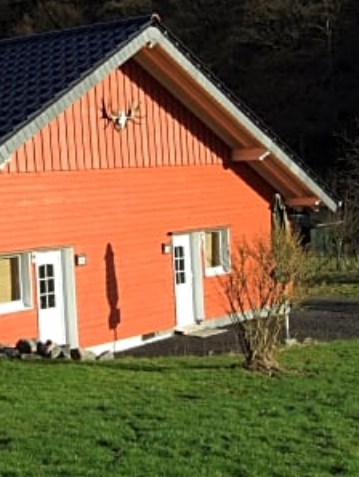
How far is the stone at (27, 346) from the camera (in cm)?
1395.3
